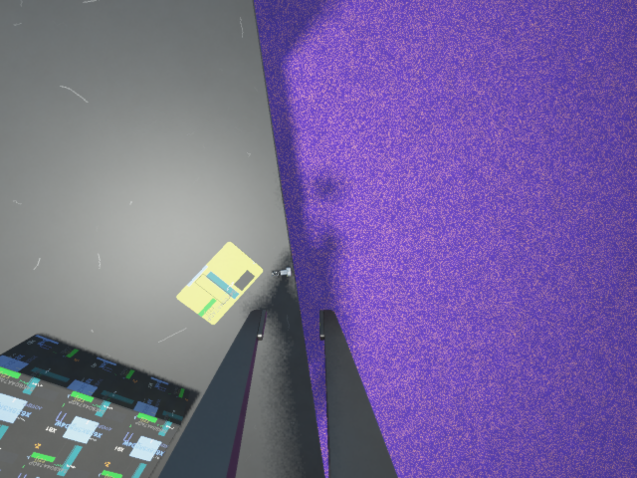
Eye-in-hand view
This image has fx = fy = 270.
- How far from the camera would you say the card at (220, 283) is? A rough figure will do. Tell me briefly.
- 313 millimeters from the camera.
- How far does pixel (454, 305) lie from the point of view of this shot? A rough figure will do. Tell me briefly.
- 1209 millimeters or so.
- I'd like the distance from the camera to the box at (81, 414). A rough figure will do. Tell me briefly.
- Roughly 237 millimeters from the viewpoint.
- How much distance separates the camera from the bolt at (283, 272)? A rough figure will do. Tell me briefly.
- Roughly 326 millimeters.
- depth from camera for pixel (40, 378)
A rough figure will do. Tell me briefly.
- Pixel (40, 378) sits about 227 millimeters away.
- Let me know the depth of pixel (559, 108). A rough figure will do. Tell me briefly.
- Pixel (559, 108) sits about 1297 millimeters away.
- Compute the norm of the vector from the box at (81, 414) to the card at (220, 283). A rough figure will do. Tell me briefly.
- Around 160 millimeters, point to point.
